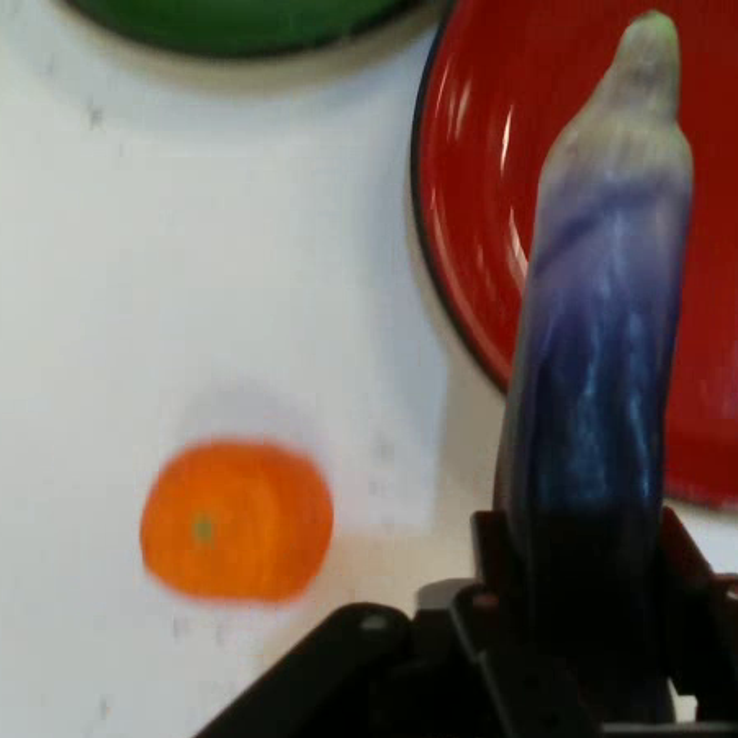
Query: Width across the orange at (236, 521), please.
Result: ~66 millimetres
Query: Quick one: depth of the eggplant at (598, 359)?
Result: ~154 millimetres
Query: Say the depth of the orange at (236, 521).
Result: ~316 millimetres
